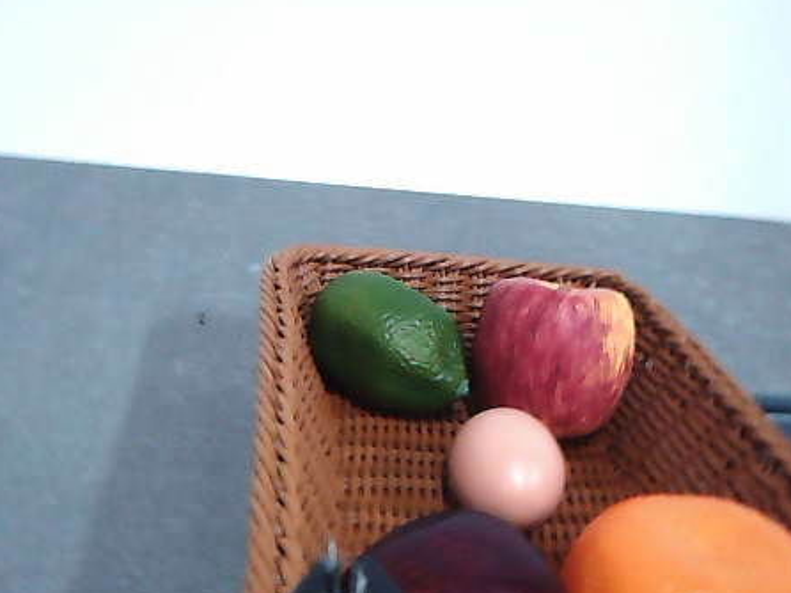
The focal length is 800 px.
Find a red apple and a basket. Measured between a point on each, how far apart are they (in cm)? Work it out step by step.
Red apple: at (552, 354), depth: about 33.9 cm
Basket: at (343, 471), depth: about 33.9 cm
Difference in the image plane: about 10.1 cm
Depth difference = 33.9 - 33.9 = 0.0 cm
Total distance = sqrt(difference in the image plane^2 + depth difference^2) = sqrt(10.1^2 + 0.0^2) = 10.1 cm
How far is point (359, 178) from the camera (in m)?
0.722
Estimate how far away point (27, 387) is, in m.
0.384
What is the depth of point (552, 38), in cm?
67.2
